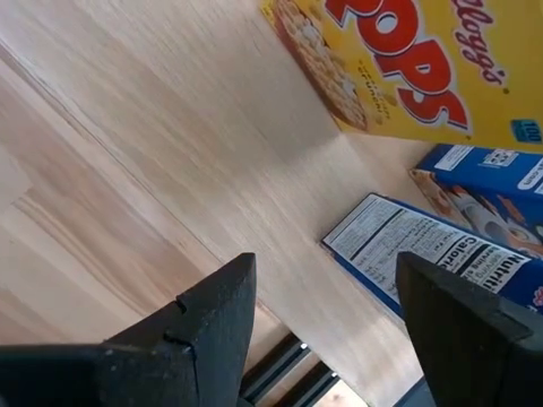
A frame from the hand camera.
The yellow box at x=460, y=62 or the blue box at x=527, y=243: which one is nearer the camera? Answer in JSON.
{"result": "yellow box"}
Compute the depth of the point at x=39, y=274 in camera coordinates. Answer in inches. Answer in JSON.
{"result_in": 11.9}
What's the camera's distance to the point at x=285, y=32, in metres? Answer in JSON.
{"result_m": 0.157}
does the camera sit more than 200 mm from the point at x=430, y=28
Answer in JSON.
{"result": false}
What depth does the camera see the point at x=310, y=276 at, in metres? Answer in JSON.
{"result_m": 0.200}
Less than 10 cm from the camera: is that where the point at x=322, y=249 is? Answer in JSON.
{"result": false}
